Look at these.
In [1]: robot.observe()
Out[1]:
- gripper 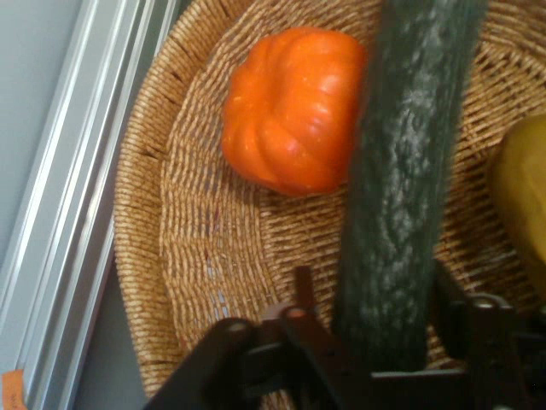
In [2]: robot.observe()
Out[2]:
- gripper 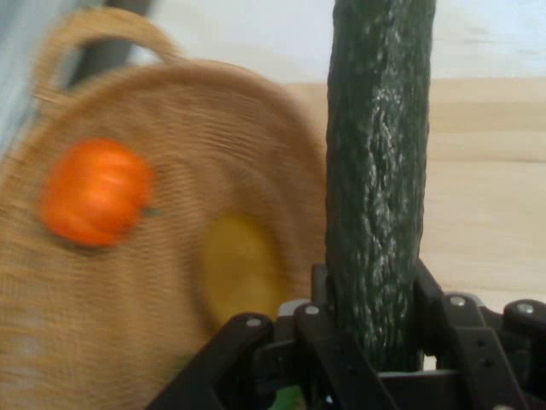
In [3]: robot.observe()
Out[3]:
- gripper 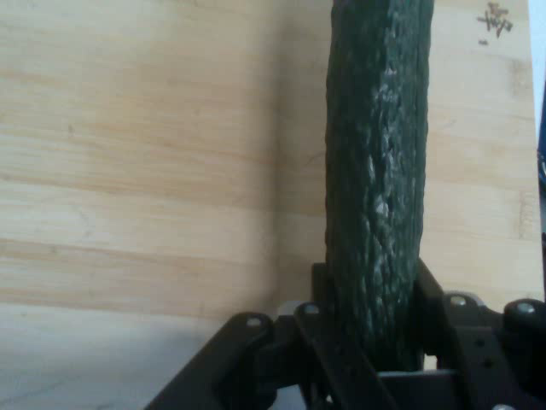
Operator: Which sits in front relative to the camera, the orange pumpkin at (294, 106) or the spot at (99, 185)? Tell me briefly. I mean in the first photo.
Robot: the orange pumpkin at (294, 106)
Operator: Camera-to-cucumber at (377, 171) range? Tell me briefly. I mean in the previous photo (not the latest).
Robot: 5.7 inches, roughly.
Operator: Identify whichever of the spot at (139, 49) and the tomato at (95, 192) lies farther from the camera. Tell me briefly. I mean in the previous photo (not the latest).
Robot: The spot at (139, 49) is the farther one.
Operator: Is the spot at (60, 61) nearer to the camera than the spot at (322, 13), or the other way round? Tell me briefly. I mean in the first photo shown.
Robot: That would be the spot at (322, 13).
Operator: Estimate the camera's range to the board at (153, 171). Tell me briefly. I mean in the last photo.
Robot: About 7.6 inches from the camera.
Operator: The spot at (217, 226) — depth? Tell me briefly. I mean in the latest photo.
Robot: 7.6 inches, roughly.
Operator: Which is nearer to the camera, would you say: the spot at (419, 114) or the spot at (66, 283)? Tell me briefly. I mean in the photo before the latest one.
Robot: Pretty sure it's the spot at (419, 114).
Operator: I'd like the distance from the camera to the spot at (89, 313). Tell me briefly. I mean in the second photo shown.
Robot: Depth: 15.3 inches.
